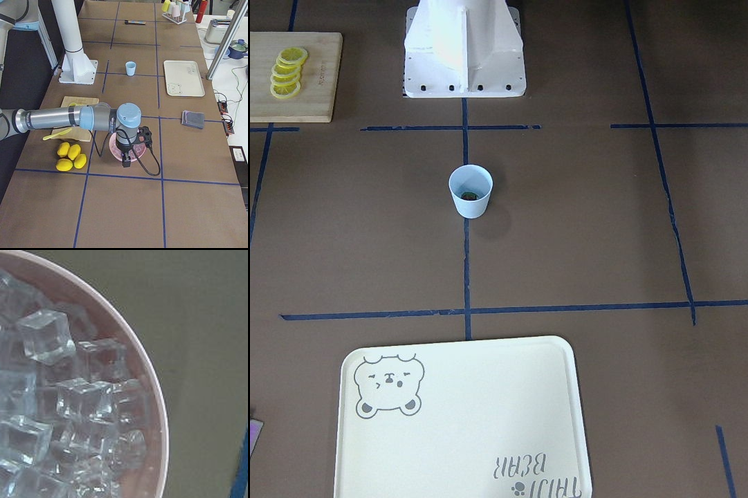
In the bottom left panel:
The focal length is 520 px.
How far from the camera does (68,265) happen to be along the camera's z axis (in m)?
0.36

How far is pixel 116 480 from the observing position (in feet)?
1.04

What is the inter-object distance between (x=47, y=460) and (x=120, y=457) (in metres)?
0.04

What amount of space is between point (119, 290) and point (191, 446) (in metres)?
0.12

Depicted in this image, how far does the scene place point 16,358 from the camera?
30.6 centimetres

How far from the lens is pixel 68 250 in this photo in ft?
1.17

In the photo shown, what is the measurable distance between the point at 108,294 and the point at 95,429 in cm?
10.0

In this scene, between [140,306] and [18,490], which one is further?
[140,306]

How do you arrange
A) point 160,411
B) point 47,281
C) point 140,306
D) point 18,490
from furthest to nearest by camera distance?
point 140,306 > point 18,490 > point 47,281 > point 160,411

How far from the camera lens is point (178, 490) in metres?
0.35

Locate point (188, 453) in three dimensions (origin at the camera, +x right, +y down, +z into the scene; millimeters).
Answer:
(44, 54, 353)

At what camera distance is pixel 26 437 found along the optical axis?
0.30m

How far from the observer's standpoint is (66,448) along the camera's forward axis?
0.30 m

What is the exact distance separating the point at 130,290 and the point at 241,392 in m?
0.10

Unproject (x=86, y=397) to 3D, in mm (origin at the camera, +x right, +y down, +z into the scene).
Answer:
(-21, 13, 298)

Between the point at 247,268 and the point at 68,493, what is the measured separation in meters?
0.18

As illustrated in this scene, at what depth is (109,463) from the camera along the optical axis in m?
0.31

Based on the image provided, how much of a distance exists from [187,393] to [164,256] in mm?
92

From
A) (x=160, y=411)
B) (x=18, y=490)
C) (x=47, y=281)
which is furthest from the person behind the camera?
(x=18, y=490)

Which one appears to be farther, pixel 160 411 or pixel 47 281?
pixel 47 281

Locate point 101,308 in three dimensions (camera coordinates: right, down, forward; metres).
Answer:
(-0.011, -0.033, 0.268)

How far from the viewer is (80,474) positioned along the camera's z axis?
30.9cm

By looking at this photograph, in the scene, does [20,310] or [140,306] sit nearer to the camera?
[20,310]
